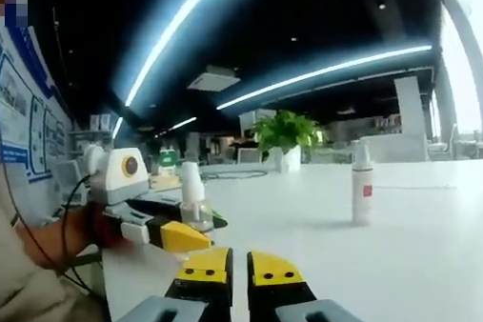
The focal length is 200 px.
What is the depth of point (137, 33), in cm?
224.8
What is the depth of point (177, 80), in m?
3.820
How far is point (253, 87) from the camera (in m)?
4.316
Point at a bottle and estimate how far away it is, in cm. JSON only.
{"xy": [362, 166], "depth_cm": 24.3}
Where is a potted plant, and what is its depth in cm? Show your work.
Location: (286, 132)
Endpoints: (259, 121), (300, 148)
Apparent size = sqrt((300 - 259)^2 + (148 - 121)^2) = 49 px
True size ≈ 24.0 cm
Distance = focal length * true size / apparent size = 200 * 24.0 / 49 = 98.0 cm
